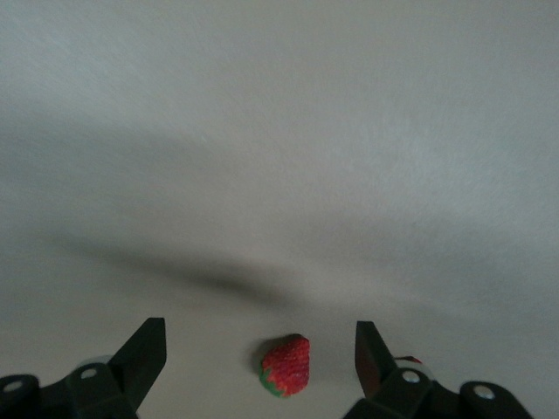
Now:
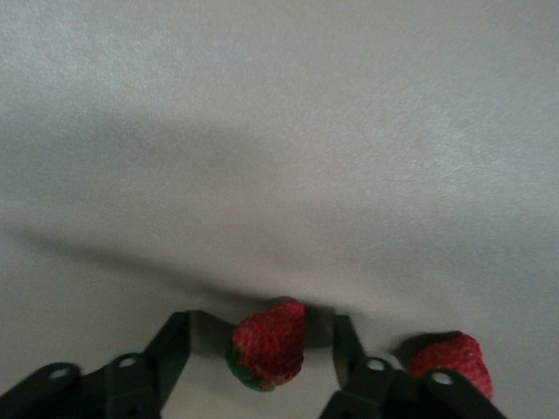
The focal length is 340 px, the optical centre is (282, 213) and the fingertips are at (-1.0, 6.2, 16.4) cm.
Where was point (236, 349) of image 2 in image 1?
[266, 370]
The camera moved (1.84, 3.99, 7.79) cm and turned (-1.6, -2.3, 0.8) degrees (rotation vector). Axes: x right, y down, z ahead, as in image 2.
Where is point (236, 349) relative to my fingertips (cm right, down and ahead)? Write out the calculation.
In image 1: (266, 370)
Lens distortion: small
With the camera's turn undone = (266, 370) rotated by (1.6, 2.3, -0.8) degrees = (282, 359)
Disparity in x = 282 - 236 = 46 px
Pixels from centre = 282 - 282 = 0 px
Depth = (focal length * move right - pixels from centre * move ahead) / disparity = (340 * 1.84 - 0 * 7.79) / 46 = (625.6 - 0) / 46 = 625.6 / 46 = 13.6 cm
Right of the camera = (x - centre x) * depth / focal length = (236 - 282) * 13.6 / 340 = -1.8 cm
Down from the camera = (y - centre y) * depth / focal length = (349 - 213) * 13.6 / 340 = 5.4 cm
From the fingertips = (right, down, depth) - fingertips = (-1.8, 5.4, 13.6) - (-1.0, 6.2, 16.4) = (-0.8, -0.8, -2.8) cm
Is that point where the fingertips would close? maybe
